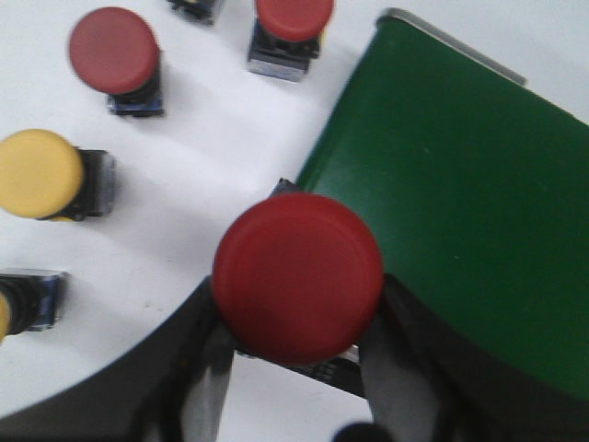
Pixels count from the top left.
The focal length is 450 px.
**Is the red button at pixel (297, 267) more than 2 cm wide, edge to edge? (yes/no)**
Yes.

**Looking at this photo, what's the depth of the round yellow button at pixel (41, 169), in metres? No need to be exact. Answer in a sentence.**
In this image, the depth of the round yellow button at pixel (41, 169) is roughly 0.19 m.

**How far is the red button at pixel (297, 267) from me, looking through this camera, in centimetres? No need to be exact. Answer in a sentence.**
Seen from the camera, the red button at pixel (297, 267) lies at a depth of 10 cm.

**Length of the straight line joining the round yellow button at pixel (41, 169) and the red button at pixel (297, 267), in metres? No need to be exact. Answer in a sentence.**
Measured in 3D, the distance from the round yellow button at pixel (41, 169) to the red button at pixel (297, 267) is 0.15 m.

